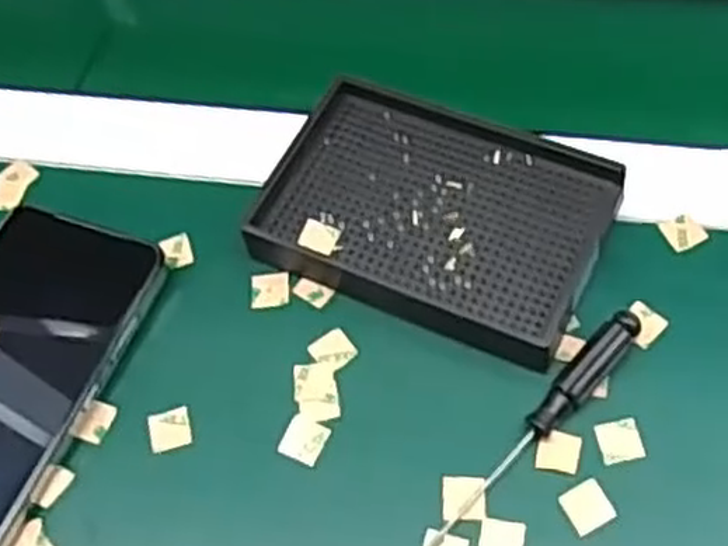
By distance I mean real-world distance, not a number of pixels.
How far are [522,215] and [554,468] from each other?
103 mm

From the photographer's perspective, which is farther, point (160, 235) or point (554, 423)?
point (160, 235)

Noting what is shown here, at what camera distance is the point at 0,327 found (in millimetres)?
408

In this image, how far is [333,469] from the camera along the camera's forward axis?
37.2 cm

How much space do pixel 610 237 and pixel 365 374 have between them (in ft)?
0.384

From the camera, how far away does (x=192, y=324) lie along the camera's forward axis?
412mm

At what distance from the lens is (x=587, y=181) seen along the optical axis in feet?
1.318

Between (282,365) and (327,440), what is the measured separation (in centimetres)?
3.6

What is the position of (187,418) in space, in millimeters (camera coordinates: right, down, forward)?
(-68, 56, 390)

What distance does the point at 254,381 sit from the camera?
39.3 cm

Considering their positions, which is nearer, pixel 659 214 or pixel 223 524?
pixel 223 524

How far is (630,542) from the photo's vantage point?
344 mm

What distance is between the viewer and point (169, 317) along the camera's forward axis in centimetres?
41.6

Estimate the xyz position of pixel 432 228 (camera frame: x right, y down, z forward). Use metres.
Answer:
(0.029, -0.019, 0.401)

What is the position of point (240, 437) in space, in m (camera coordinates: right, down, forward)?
(-0.046, 0.062, 0.383)

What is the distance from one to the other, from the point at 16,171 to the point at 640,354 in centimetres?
29.2

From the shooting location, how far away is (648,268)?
0.395m

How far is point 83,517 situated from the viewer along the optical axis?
1.240 ft

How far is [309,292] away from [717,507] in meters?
0.179

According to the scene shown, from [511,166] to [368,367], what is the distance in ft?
0.343
